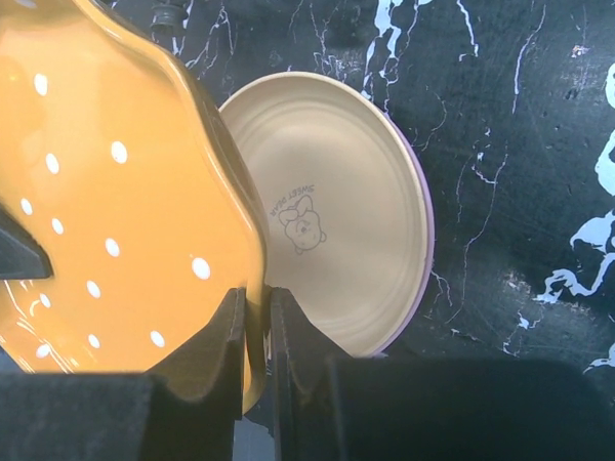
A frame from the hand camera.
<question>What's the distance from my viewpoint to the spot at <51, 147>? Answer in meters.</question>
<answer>0.173 m</answer>
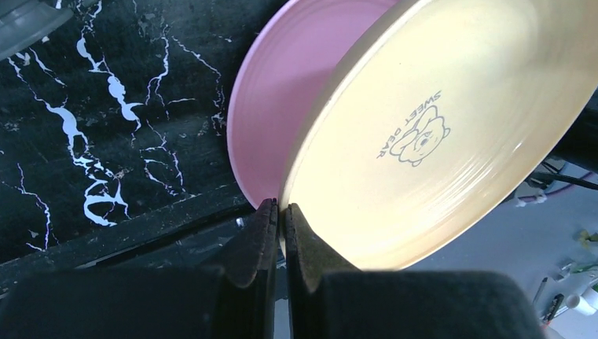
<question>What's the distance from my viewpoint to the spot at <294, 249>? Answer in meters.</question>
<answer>0.091 m</answer>
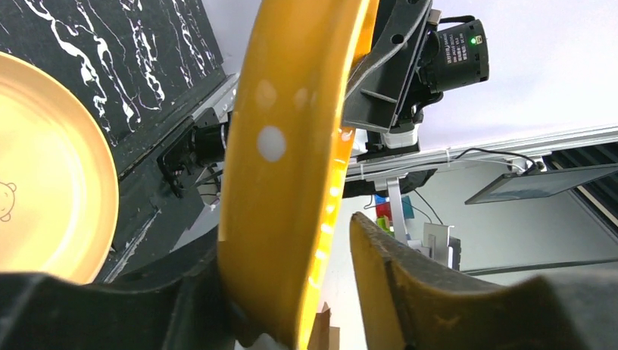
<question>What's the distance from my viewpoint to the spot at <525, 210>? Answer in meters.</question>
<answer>3.451 m</answer>
